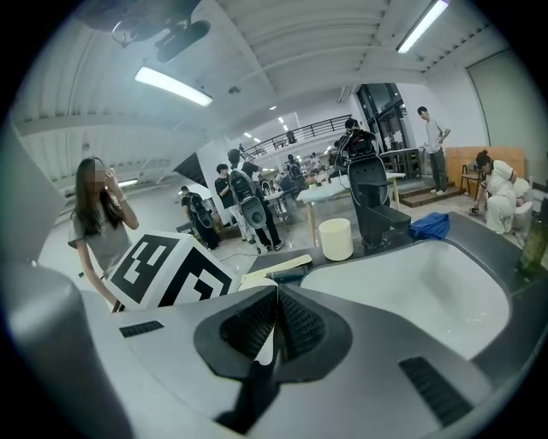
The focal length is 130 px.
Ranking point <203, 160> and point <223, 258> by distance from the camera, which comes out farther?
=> point <203, 160>
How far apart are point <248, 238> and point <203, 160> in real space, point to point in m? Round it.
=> around 2.7 m
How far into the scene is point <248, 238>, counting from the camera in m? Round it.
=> around 3.0 m
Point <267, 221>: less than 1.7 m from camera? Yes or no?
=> no
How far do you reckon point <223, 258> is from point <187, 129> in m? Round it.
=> around 3.1 m
